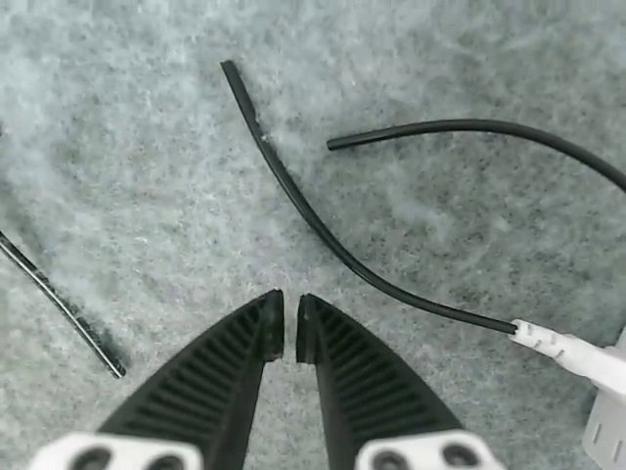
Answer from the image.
the white connector at pixel column 572, row 354 distance from viewpoint (millimeters) = 138
the point at column 208, row 30 camera distance (millimeters) = 132
3D dist the white connector at pixel column 572, row 354 to the point at column 219, row 450 (millimeters) = 115
depth reading for the point at column 219, row 450 (millimeters) = 77
straight-line distance the point at column 76, row 133 to the point at column 359, row 140 (millimeters) = 88
measured depth of the point at column 104, row 450 (millimeters) = 73
